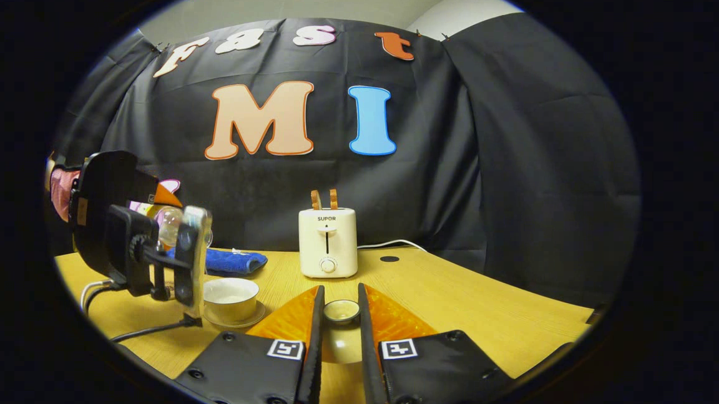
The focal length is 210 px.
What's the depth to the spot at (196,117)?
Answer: 50.7 cm
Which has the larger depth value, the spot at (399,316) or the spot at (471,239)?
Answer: the spot at (471,239)
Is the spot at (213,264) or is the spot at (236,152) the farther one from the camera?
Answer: the spot at (236,152)
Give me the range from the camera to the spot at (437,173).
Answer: 70.9 cm
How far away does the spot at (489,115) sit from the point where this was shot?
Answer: 60.7 cm
